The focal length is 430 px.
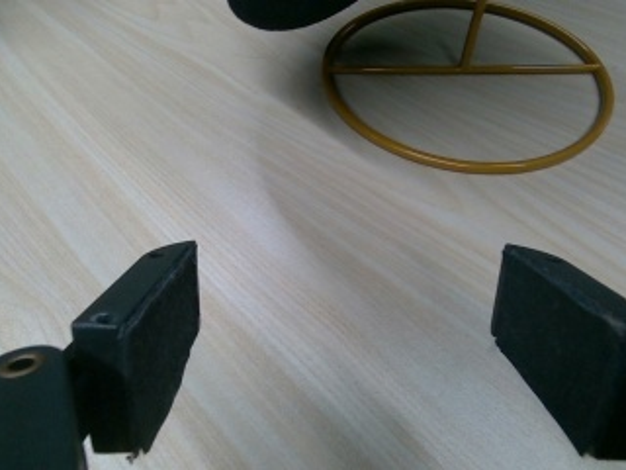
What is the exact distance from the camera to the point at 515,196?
0.640ft

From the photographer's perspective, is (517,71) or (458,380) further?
(517,71)

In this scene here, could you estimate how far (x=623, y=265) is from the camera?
0.572 ft

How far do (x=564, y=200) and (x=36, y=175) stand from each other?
0.820 feet

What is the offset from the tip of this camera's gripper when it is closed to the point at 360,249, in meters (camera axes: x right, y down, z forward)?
(0.013, 0.000, 0.066)

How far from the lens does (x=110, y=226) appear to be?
18.6 centimetres

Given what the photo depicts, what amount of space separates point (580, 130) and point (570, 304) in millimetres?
183

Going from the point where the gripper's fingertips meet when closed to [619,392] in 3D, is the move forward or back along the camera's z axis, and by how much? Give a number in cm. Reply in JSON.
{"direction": "back", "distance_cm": 4.6}

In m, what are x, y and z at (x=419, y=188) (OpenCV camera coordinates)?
(0.049, -0.021, 0.198)

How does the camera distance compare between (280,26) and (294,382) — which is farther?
(280,26)

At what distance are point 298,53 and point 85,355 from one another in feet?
0.782

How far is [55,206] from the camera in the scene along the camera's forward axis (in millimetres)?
192

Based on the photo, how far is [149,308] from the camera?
69mm

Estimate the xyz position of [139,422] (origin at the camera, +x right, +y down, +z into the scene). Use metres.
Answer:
(-0.027, 0.029, 0.066)

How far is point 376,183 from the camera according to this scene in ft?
0.657

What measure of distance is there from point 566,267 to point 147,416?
3.22 inches

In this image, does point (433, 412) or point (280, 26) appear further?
point (280, 26)

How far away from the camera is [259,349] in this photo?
0.154 m

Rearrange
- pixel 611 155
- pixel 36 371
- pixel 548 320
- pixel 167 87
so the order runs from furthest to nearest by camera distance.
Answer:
pixel 167 87, pixel 611 155, pixel 548 320, pixel 36 371

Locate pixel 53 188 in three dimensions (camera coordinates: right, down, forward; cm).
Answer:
(-12.3, -2.2, 19.9)

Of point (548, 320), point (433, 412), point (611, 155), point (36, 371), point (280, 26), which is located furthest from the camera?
point (611, 155)

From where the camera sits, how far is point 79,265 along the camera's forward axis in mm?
174

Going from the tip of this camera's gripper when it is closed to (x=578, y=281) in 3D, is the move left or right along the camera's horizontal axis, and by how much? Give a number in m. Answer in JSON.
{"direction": "right", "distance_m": 0.042}

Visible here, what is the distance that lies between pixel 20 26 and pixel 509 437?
36.7 centimetres

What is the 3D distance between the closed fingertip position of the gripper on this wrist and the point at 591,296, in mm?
57

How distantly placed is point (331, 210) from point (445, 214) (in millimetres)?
50

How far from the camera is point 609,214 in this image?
0.189 meters
